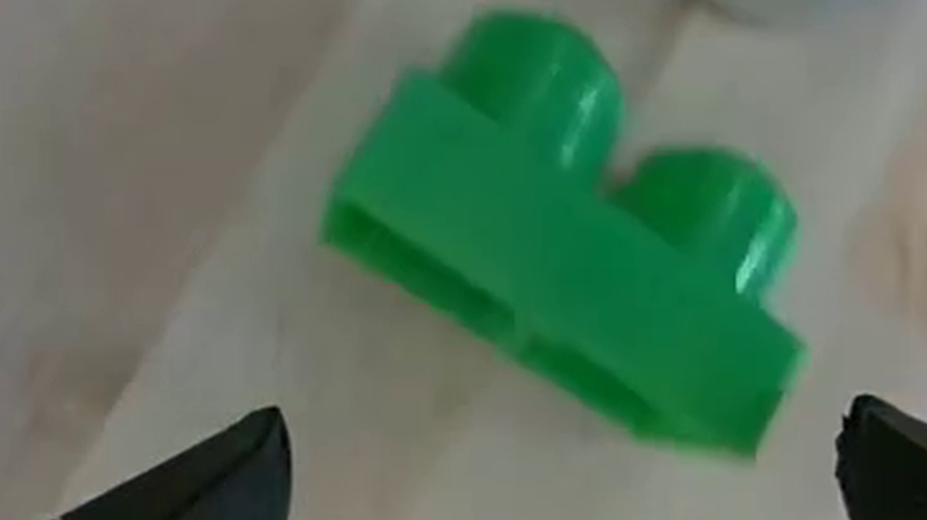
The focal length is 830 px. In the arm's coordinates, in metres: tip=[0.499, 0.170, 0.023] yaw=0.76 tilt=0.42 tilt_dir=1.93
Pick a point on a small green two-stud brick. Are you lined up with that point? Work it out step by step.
Small green two-stud brick: at (566, 266)
Going straight down, the gripper lands at: (541, 430)
Error right in the picture ≈ -0.003 m
Error up in the picture ≈ 0.024 m
Picture right, in the arm's axes = (cos(yaw), sin(yaw)) = (cos(0.76), sin(0.76)) = (0.725, 0.689)
Picture up, in the arm's axes = (-sin(yaw), cos(yaw)) = (-0.689, 0.725)
Move = error right × picture right + error up × picture up = -0.003 × (0.725, 0.689) + 0.024 × (-0.689, 0.725) = (-0.019, 0.015) m
Goal = tip + move = (0.499, 0.170) + (-0.019, 0.015) = (0.480, 0.185) m
Length of the move = √((-0.019)² + 0.015²) = 0.024 m
Lined up (within 0.02 m)? 0.024 ≥ 0.02, so no
